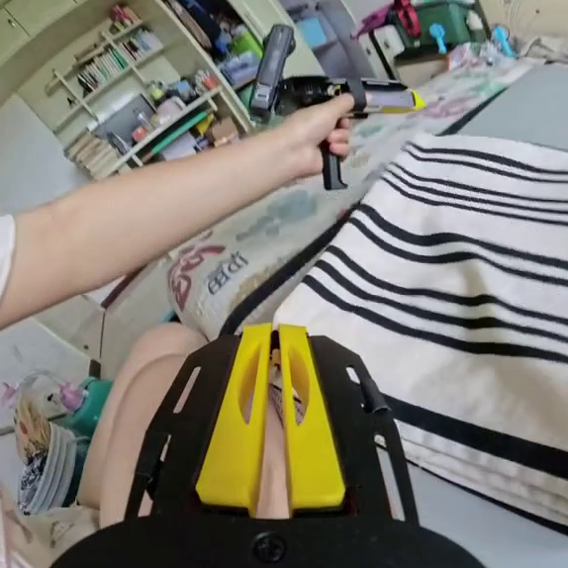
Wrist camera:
<question>What's the camera depth reading for the spot at x=129, y=137? Give it in metres. Round it.</question>
<answer>2.0 m</answer>
<question>Tell me the distance from the viewpoint to the spot at x=447, y=130. Give it in metres. Round it.</question>
<answer>0.4 m</answer>
<question>Along the viewing direction, how far away is the spot at x=133, y=120? Give it in metres. Round it.</question>
<answer>1.9 m</answer>
